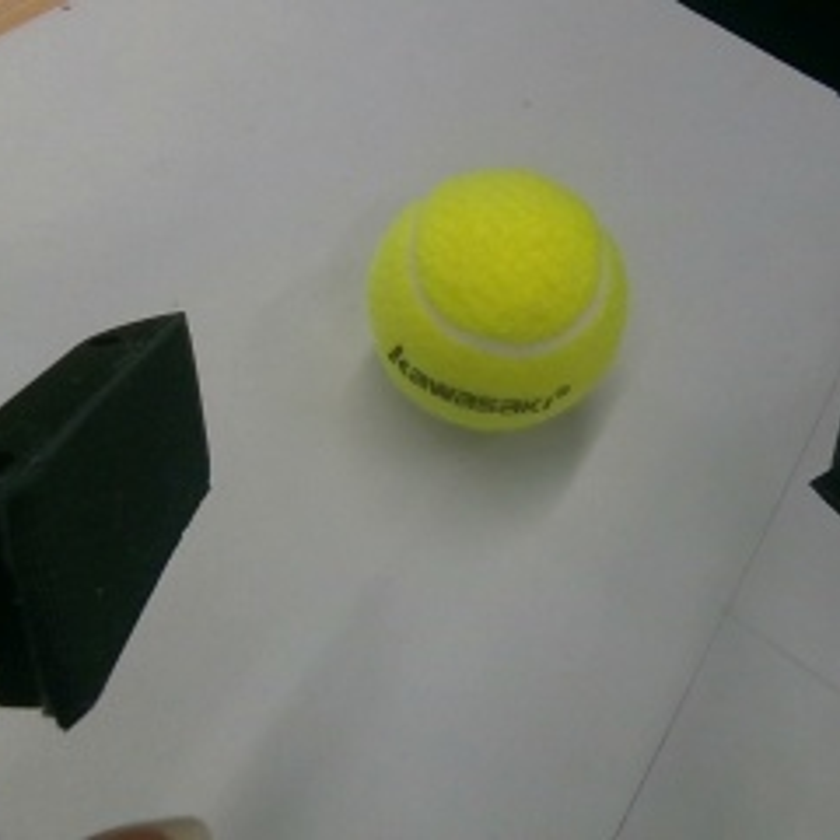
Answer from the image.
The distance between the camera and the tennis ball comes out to 7 inches.
